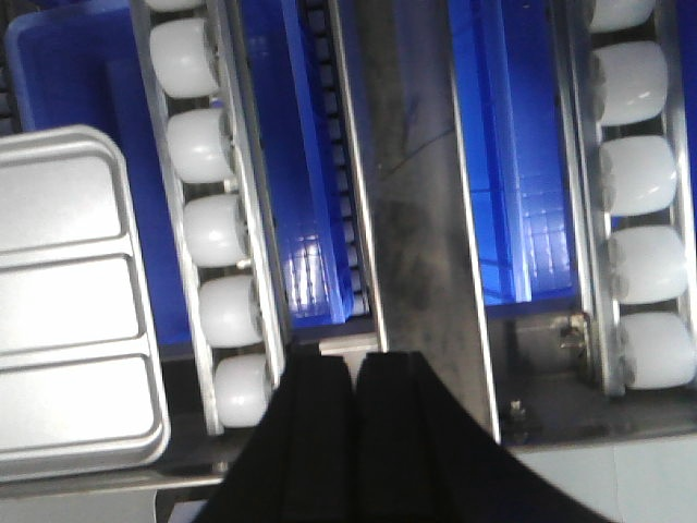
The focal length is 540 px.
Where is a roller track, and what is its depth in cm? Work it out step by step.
Position in the image: (212, 229)
Edge pixels: (170, 218), (261, 201)
Span in pixels = sqrt((261 - 170)^2 + (218 - 201)^2) = 93 px
Actual span: about 4.1 cm
Depth = focal length * actual span / span in pixels = 540 * 4.1 / 93 = 23.8 cm
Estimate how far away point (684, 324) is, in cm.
21.2
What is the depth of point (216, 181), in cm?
22.4
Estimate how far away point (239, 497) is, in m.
0.074
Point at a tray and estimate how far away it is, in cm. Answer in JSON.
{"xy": [65, 305], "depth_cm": 22.9}
